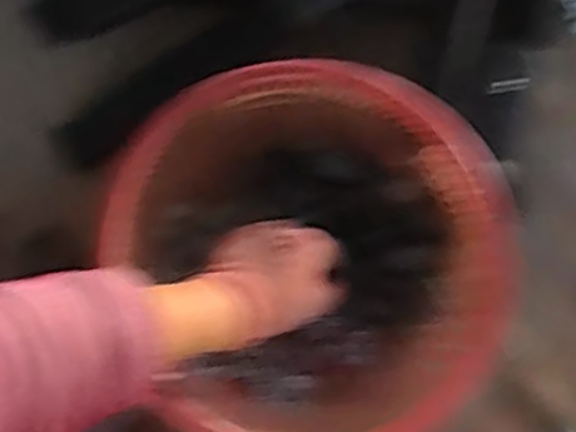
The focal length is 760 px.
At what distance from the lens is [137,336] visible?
1.450ft

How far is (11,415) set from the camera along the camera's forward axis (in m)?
0.39

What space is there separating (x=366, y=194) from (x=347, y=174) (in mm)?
32

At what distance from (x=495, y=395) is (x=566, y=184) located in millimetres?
190

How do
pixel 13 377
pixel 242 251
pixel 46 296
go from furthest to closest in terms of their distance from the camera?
1. pixel 242 251
2. pixel 46 296
3. pixel 13 377

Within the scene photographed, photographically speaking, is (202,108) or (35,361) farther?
(202,108)

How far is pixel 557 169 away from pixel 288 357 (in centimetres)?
28.2

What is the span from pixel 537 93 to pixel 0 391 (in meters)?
0.50

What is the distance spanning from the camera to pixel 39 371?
1.316 feet

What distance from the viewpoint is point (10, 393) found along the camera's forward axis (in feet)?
1.27

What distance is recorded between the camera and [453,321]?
0.60m

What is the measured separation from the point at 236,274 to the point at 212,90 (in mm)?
151

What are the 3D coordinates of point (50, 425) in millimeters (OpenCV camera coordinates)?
(-132, 116, 421)

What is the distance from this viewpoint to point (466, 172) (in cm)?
60.4

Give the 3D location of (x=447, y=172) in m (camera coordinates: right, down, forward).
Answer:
(0.128, -0.035, 0.608)

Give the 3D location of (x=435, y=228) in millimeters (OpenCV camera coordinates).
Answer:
(127, 11, 654)

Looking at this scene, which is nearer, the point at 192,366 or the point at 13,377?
the point at 13,377

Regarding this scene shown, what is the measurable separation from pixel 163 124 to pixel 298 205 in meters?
0.13

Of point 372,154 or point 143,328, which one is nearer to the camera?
point 143,328

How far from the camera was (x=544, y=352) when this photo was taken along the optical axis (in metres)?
0.63

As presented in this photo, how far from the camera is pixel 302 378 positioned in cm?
62.3

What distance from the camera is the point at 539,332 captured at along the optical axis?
630 millimetres

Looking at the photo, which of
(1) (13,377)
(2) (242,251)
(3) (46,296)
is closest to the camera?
(1) (13,377)
